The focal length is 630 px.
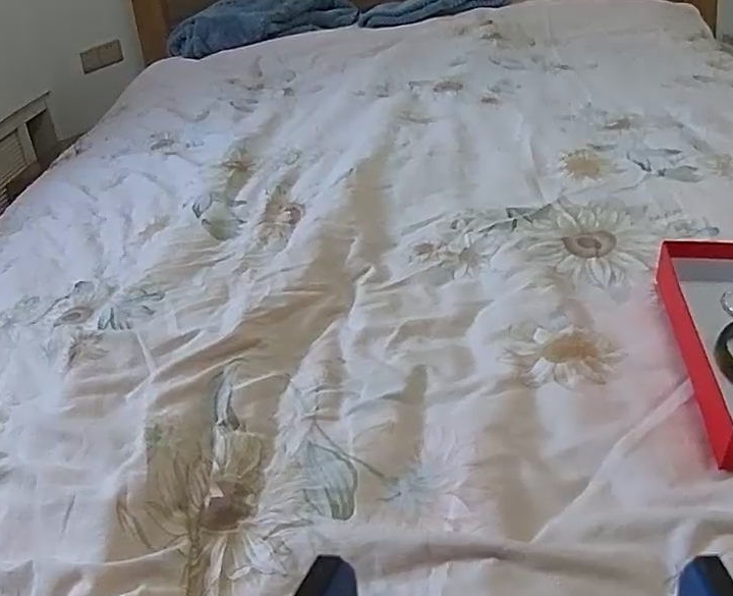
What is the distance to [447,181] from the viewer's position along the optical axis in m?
0.724

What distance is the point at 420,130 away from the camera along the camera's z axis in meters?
0.894

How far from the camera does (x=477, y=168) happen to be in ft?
2.435

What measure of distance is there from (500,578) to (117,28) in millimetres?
2209

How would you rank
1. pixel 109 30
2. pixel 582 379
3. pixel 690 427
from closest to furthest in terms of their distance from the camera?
pixel 690 427 < pixel 582 379 < pixel 109 30

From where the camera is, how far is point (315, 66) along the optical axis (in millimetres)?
1389

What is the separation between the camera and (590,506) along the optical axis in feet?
1.061

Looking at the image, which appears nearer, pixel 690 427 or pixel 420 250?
pixel 690 427

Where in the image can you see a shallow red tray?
(724,405)

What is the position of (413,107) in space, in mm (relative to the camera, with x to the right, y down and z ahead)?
(66, -316, 1005)

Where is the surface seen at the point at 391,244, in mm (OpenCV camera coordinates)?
(24, -53, 623)

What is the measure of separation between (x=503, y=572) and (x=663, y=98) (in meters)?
0.918

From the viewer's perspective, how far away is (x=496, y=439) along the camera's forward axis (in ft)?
1.253

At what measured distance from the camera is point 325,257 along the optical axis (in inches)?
23.07

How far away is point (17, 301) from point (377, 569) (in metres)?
0.644

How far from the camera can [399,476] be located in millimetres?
376

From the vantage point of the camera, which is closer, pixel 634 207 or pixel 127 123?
pixel 634 207

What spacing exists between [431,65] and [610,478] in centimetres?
106.3
